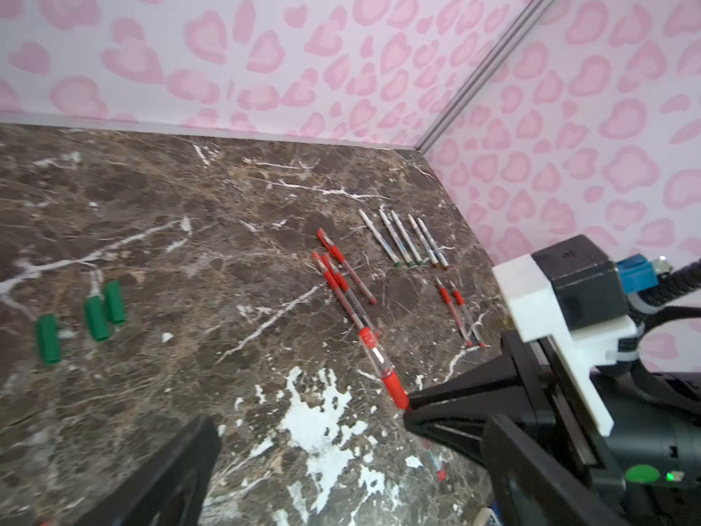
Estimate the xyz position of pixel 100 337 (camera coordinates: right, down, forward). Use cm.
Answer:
(-24.1, 6.7, 28.0)

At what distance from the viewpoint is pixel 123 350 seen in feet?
0.96

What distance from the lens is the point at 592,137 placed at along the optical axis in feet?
2.08

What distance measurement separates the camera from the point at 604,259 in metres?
0.13

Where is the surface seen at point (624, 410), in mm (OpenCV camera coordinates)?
(155, 78, 169)

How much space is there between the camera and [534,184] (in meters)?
0.73

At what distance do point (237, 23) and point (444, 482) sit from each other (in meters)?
0.66

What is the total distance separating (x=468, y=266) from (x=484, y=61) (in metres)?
0.48

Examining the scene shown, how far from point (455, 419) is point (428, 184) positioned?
0.69 meters

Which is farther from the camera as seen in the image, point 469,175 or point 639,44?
point 469,175

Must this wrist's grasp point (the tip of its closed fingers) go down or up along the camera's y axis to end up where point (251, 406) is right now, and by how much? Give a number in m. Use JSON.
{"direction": "down", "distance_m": 0.099}

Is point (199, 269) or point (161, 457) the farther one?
point (199, 269)

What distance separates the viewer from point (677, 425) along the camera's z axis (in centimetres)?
16.3

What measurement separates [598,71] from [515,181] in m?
0.24

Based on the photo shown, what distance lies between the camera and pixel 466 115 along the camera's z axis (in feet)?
2.66

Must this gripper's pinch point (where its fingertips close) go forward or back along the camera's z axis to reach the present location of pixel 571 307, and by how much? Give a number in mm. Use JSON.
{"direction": "forward", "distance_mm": 41}

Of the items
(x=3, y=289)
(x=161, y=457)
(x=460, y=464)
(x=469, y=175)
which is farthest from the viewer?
(x=469, y=175)

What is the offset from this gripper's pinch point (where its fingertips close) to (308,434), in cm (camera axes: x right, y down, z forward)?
(-4.7, 13.6, 24.9)

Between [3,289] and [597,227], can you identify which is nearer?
[3,289]

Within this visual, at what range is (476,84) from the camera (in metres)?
0.75

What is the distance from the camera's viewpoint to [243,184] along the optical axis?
0.47m

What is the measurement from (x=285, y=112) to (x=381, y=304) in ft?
1.27

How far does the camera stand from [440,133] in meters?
0.86

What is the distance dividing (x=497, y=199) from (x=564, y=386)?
71.5 cm

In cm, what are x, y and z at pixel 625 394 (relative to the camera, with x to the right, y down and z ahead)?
(16.2, 7.2, 17.5)

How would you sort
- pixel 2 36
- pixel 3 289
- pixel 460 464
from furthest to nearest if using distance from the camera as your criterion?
pixel 460 464, pixel 2 36, pixel 3 289

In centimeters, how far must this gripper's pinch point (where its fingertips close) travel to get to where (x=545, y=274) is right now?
11.2
